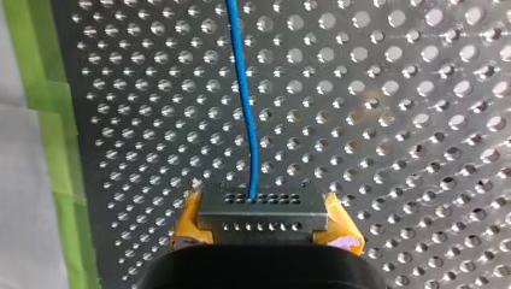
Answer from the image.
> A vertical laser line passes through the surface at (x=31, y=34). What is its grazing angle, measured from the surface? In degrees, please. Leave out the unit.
89
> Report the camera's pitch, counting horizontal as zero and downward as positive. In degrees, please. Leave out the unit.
63
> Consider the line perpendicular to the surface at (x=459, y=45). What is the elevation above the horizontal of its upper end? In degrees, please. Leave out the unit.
90
